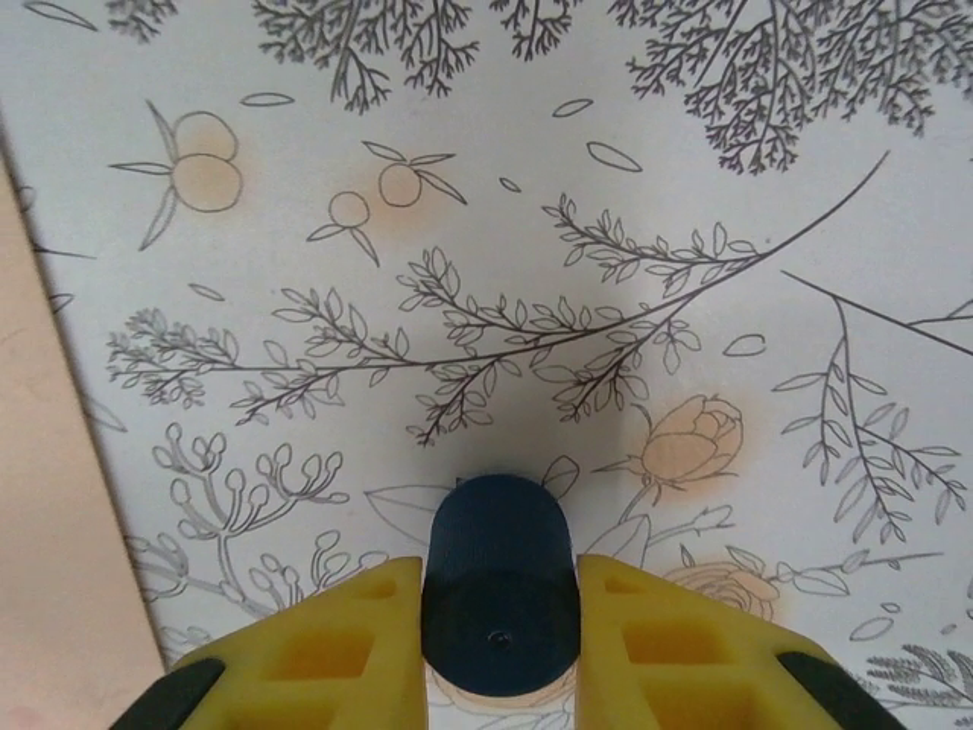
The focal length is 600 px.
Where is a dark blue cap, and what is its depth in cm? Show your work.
Location: (500, 533)
Endpoints: (500, 475), (500, 695)
Apparent size = 695 - 475 = 220 px
Physical size ≈ 3.5 cm
Depth = focal length * physical size / apparent size = 600 * 3.5 / 220 = 9.5 cm
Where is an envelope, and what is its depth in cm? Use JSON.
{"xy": [31, 458], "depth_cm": 10.8}
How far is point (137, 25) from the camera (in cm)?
8.5
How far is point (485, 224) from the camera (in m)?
0.094
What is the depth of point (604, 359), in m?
0.102
